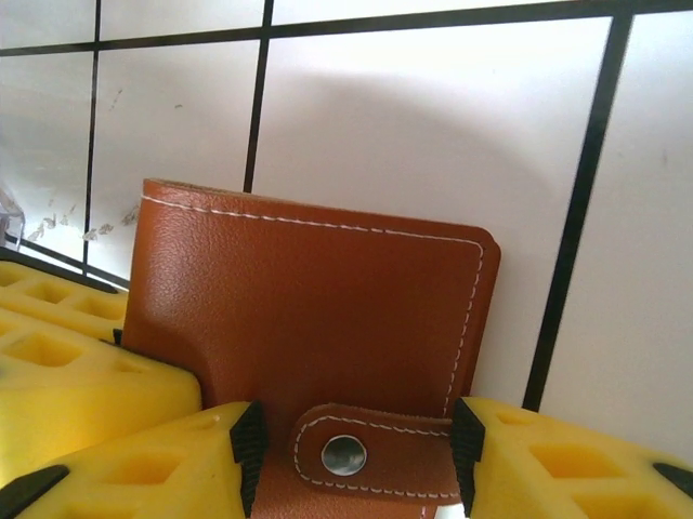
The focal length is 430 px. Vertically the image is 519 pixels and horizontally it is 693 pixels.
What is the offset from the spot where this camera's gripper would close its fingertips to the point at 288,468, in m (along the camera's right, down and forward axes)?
(-0.015, 0.012, 0.003)

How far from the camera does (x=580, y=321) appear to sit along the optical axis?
96mm

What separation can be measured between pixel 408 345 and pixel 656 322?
0.052m

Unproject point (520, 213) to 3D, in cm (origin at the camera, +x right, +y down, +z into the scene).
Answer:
(4.1, -1.2, 10.1)

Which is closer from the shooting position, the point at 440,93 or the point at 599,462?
the point at 599,462

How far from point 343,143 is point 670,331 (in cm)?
9.2

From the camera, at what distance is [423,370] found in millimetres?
93

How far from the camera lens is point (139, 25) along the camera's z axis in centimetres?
17.0

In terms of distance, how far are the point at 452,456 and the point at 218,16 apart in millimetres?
155

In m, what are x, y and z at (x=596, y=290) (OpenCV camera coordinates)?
(0.055, 0.006, 0.094)

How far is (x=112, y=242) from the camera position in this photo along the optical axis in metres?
0.190

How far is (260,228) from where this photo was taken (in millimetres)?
84

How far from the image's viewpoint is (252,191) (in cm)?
14.4

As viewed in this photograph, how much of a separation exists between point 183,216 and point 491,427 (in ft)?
0.226

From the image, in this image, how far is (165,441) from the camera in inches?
2.83

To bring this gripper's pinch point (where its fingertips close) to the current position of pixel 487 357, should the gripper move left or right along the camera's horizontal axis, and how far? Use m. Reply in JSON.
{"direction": "right", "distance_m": 0.034}

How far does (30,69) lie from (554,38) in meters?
0.247

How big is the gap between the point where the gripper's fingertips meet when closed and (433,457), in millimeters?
19

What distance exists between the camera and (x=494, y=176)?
0.104m

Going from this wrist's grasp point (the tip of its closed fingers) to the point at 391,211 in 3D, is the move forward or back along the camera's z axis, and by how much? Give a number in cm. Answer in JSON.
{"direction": "forward", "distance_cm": 2.5}

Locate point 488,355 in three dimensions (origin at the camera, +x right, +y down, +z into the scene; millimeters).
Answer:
(36, 23, 107)

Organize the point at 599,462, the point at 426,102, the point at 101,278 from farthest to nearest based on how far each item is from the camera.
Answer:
the point at 101,278 → the point at 426,102 → the point at 599,462

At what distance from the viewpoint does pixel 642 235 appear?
0.291ft

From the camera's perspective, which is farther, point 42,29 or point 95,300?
point 42,29

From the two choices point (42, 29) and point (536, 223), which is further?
point (42, 29)

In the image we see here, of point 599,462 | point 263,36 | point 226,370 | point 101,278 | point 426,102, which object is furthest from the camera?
point 101,278
